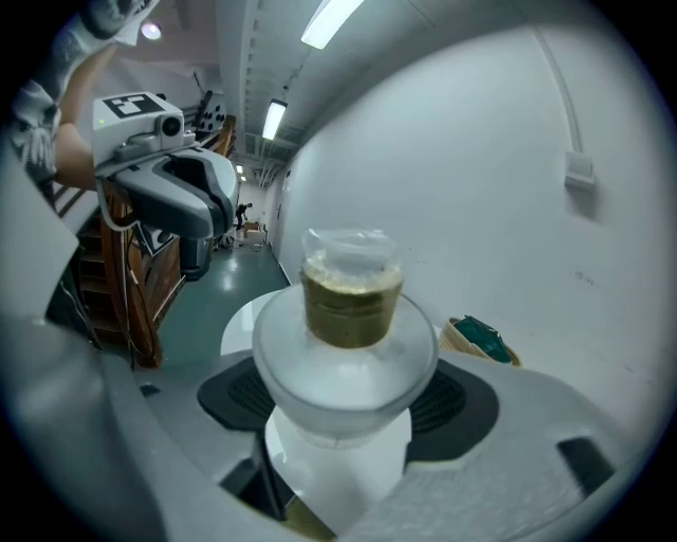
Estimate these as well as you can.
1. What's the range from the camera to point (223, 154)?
1.81 m.
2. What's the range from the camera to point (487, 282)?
0.37 m.
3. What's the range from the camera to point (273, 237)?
3.73 m.
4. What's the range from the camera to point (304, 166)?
2.08 m.
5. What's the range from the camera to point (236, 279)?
2.08 m.
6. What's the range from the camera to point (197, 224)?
0.08 m.
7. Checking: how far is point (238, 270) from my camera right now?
2.37 m.
